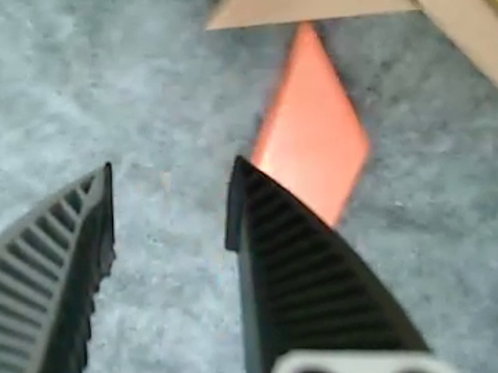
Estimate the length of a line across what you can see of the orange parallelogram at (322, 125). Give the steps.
Physical size ≈ 2.5 cm
Endpoints: (270, 105), (368, 143)
Size in pixels = √((368 - 270)² + (143 - 105)²) = 105 px
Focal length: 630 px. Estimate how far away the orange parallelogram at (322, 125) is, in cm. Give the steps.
Depth = focal length · physical size / size in pixels = 630 · 2.5 / 105 = 15.0 cm
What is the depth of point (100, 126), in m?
0.146
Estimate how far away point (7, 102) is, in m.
0.143
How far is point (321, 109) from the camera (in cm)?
14.1
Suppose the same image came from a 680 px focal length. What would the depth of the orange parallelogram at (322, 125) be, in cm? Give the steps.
Depth = focal length · physical size / size in pixels = 680 · 2.5 / 105 = 16.2 cm
